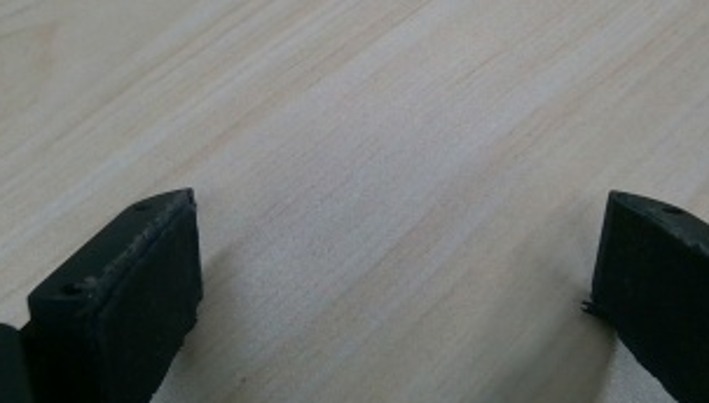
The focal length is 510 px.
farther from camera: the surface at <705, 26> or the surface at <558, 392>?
The surface at <705, 26>, I'd say.
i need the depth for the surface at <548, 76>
About 0.135 meters from the camera.
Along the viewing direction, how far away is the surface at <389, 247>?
I'd say 0.115 meters.
